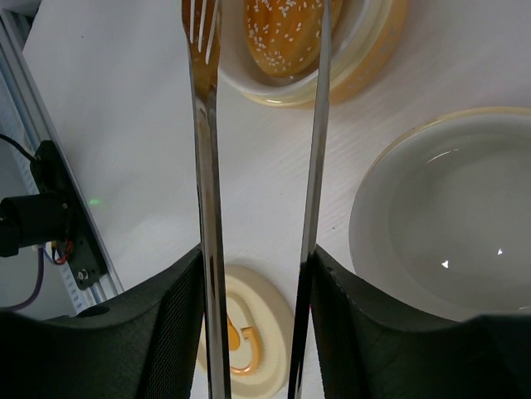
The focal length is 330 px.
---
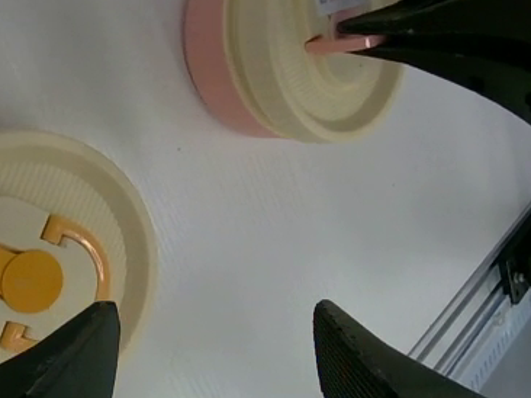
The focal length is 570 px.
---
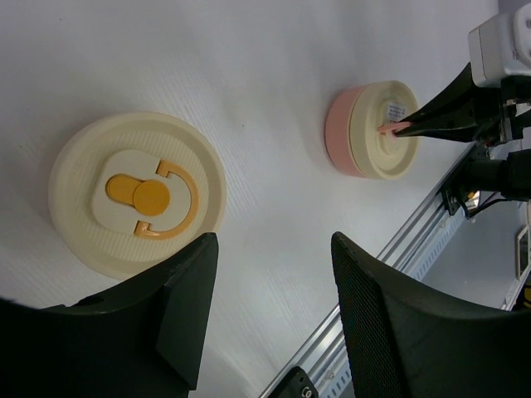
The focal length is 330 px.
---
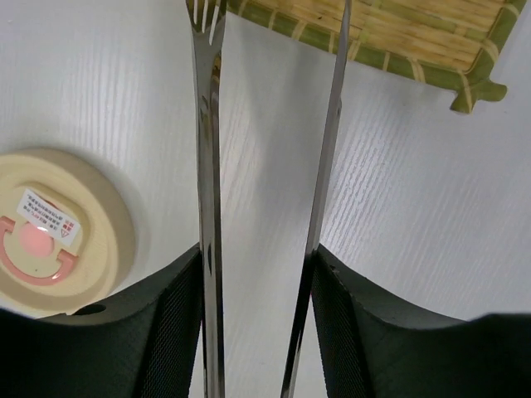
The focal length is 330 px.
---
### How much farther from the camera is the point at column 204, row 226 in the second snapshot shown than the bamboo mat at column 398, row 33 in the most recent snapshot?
187 mm

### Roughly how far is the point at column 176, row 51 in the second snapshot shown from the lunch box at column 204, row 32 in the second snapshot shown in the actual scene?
23 mm

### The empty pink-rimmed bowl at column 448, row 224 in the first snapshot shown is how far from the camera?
176 mm

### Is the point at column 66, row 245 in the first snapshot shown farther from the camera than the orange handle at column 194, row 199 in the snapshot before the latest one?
yes

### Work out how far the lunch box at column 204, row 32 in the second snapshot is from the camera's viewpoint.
310 mm

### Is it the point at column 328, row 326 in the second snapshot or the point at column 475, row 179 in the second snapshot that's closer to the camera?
the point at column 328, row 326 in the second snapshot

